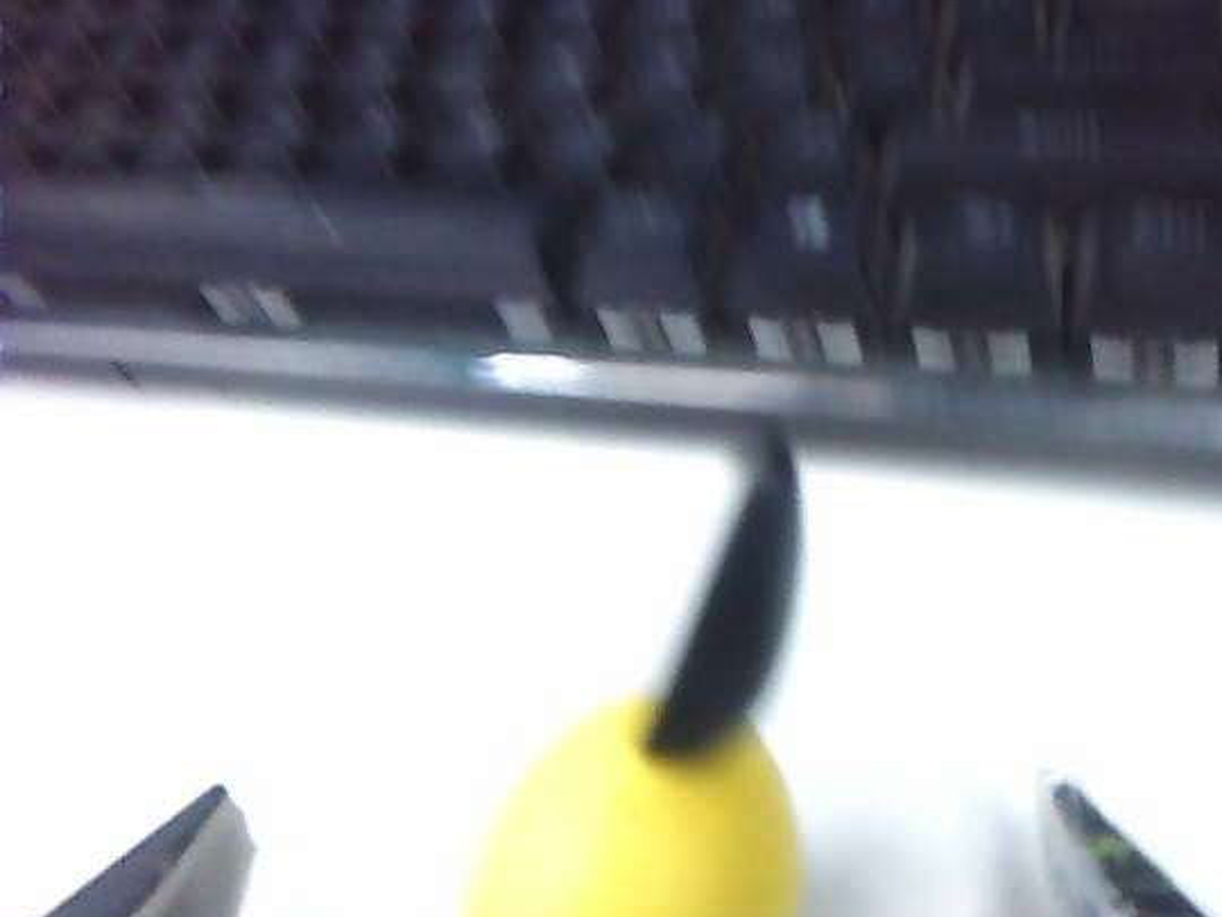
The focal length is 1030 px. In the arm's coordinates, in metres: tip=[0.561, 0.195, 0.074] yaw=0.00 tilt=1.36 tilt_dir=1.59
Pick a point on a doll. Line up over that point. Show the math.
Doll: pixel (639, 829)
Going straight down, the gripper lands at: (640, 796)
Offset right in the image: about 0.004 m
Offset up in the image: about -0.009 m
Image right, in the arm's axes = (cos(yaw), sin(yaw)) = (cos(0.00), sin(0.00)) = (1.000, 0.000)
Image up, in the arm's axes = (-sin(yaw), cos(yaw)) = (0.000, 1.000)
Move = offset right * image right + offset up * image up = 0.004 * (1.000, 0.000) + (-0.009) * (0.000, 1.000) = (0.004, -0.009) m
Goal = tip + move = (0.561, 0.195) + (0.004, -0.009) = (0.565, 0.186) m
Length of the move = sqrt(0.004^2 + (-0.009)^2) = 0.010 m
Lined up before the move (within 0.02 m)? 0.010 < 0.02, so yes
